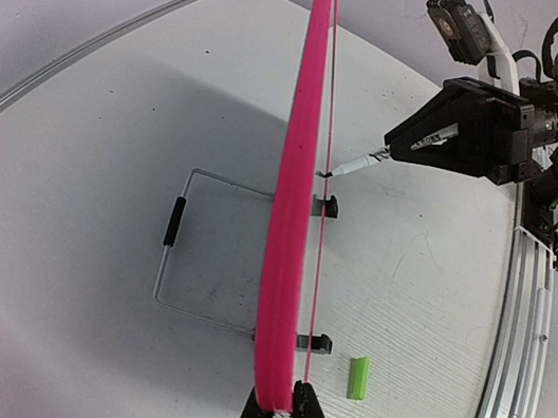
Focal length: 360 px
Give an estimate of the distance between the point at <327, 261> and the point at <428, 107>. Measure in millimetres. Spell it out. One hundred ninety-five millimetres.
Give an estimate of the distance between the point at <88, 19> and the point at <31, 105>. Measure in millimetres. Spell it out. One hundred ninety millimetres.
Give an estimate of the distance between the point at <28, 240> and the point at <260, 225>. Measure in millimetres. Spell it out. Two hundred fifty millimetres.
